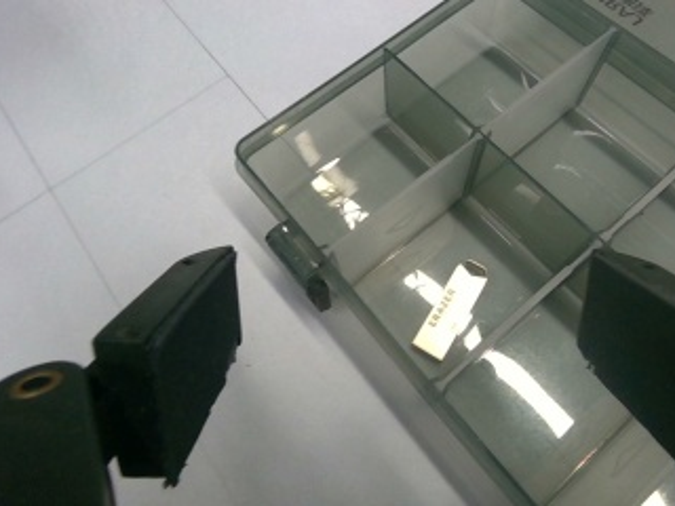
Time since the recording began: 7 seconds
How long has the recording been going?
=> 7 seconds
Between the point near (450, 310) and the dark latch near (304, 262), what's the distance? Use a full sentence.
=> The segment joining the point near (450, 310) and the dark latch near (304, 262) has a length of 5.7 centimetres.
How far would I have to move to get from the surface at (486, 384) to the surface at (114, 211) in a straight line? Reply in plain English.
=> Straight-line distance, the surface at (486, 384) to the surface at (114, 211): 16.2 centimetres.
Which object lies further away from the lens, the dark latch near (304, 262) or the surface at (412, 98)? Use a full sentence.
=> Looking at the dark latch near (304, 262) and the surface at (412, 98), the one further back is the surface at (412, 98).
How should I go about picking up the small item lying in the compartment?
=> Pinch it gently by its long sides, avoiding the dividers.
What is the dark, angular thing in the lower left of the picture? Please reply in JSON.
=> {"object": "gripper finger", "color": "black"}
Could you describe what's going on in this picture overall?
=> Two dark gripper fingers reach in from the left and right over a pale surface marked with thin lines. Between and beyond them is a translucent, smoky grey plastic case divided into compartments, with a small pale item with lettering on it in one of them. Bright light reflects off the plastic in several spots.
